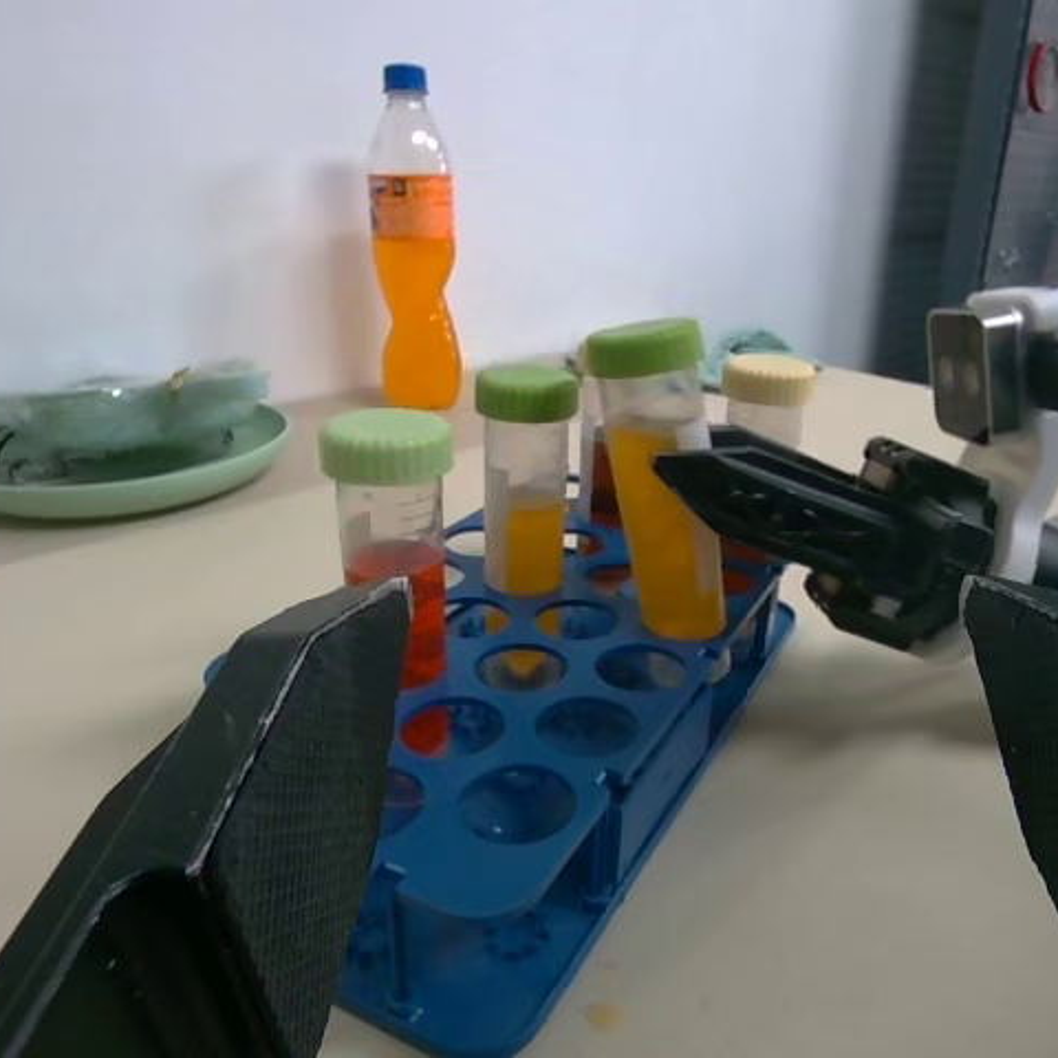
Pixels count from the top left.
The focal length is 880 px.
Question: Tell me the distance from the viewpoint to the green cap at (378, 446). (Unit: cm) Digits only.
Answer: 21.8

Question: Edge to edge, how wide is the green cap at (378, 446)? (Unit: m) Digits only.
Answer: 0.033

